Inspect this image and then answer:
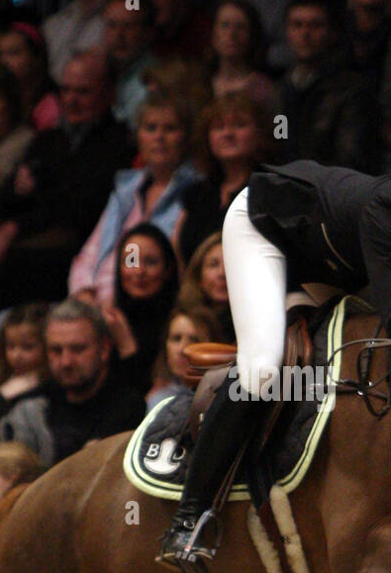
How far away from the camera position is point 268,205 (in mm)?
10935

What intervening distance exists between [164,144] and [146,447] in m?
7.36

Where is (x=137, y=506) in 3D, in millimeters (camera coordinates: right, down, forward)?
(-164, 617, 11202)

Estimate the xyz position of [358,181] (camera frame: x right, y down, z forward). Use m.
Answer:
(0.43, -0.28, 10.62)

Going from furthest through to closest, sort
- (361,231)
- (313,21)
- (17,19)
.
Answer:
1. (17,19)
2. (313,21)
3. (361,231)

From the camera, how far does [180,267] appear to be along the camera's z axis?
58.1 feet

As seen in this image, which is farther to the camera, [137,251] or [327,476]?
[137,251]

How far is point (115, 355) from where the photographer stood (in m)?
17.5

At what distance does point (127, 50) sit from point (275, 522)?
34.2ft

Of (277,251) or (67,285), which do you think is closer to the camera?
(277,251)

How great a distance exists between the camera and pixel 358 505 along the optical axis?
1011 cm

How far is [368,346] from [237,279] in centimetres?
73

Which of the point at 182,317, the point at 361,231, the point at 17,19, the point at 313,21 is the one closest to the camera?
the point at 361,231

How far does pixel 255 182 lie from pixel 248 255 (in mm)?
231

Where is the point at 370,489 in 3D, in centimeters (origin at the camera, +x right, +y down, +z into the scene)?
(44, 52, 1013)

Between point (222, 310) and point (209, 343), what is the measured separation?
207 inches

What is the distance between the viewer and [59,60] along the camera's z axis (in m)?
21.6

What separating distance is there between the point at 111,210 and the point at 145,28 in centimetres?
200

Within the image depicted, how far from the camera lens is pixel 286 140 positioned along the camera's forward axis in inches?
712

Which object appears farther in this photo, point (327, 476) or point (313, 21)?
point (313, 21)

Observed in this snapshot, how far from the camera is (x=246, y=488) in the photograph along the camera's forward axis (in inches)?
418

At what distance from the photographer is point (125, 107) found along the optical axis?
20.4 meters

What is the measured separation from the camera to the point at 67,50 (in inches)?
850
